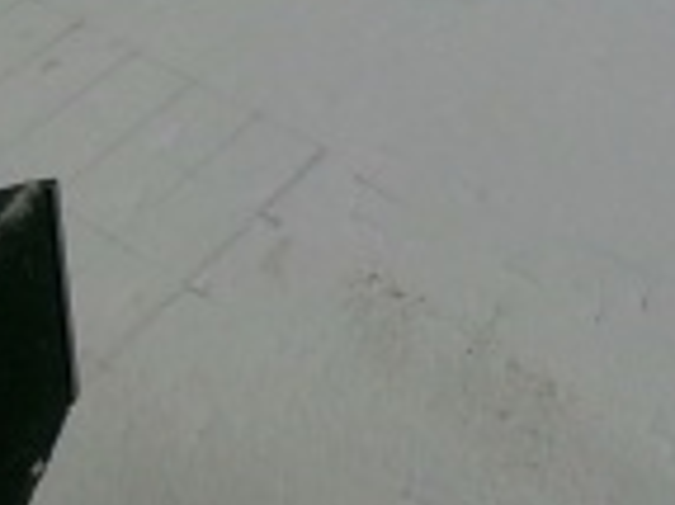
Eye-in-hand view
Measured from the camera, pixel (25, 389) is 3.6 inches away.
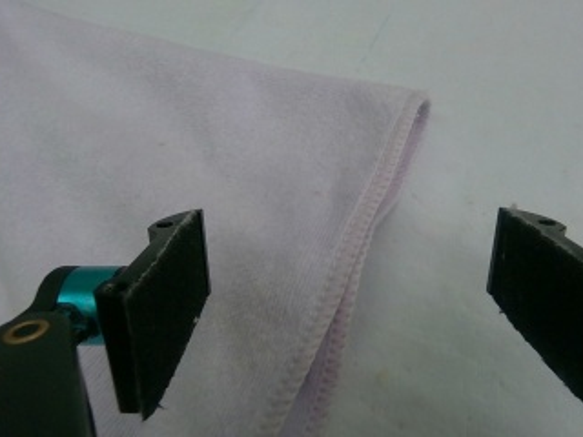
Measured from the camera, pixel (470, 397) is 4.2 inches away.
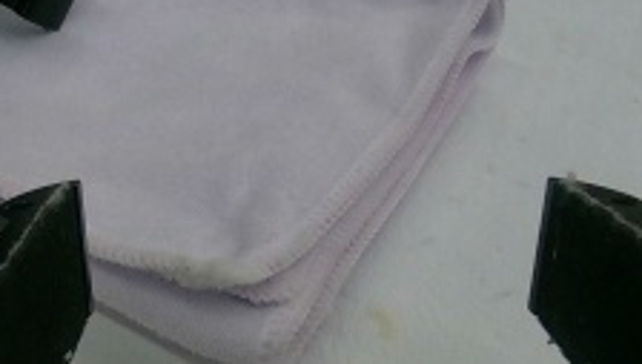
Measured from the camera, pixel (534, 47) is 10.9 inches away.
